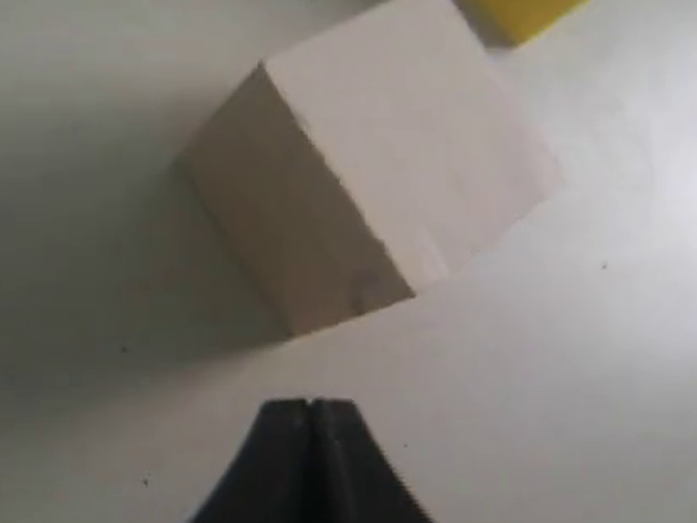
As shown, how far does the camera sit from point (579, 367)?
353 mm

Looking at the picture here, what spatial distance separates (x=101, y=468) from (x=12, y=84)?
127mm

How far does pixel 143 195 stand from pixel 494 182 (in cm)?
12.2

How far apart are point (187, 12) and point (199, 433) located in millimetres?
154

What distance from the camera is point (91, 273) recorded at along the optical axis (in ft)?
0.862

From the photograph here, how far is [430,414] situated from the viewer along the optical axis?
0.311m

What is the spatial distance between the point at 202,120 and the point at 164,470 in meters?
0.122

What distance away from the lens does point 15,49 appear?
0.887 feet

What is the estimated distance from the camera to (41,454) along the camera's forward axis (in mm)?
242

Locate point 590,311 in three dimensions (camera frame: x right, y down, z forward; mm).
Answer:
(104, 22, 364)

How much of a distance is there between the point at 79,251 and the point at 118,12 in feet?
0.298

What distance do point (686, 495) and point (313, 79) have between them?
0.262 m

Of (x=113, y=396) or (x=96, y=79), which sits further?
(x=96, y=79)

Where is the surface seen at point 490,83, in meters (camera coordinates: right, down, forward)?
(0.039, -0.049, 0.230)

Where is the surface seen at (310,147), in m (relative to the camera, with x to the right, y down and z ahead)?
(-0.009, -0.028, 0.203)

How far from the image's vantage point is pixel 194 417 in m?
0.267

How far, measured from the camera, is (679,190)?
1.354ft

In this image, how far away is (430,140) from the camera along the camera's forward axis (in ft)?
0.707

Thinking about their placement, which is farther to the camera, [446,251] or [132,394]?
[132,394]

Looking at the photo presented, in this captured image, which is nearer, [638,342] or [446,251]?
[446,251]

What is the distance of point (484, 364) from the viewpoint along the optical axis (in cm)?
32.9

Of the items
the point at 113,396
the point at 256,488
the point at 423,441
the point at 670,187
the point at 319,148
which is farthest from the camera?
the point at 670,187

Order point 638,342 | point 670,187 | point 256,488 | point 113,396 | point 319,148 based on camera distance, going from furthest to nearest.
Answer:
point 670,187 → point 638,342 → point 113,396 → point 319,148 → point 256,488
